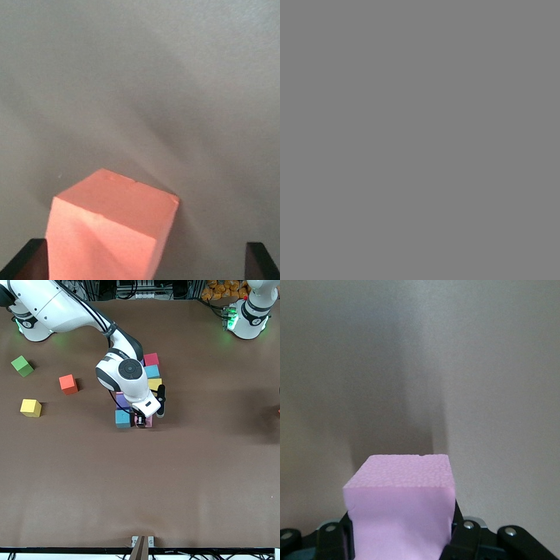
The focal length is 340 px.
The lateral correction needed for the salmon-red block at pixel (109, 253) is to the left.
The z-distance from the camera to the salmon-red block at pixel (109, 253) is 0.178 metres.
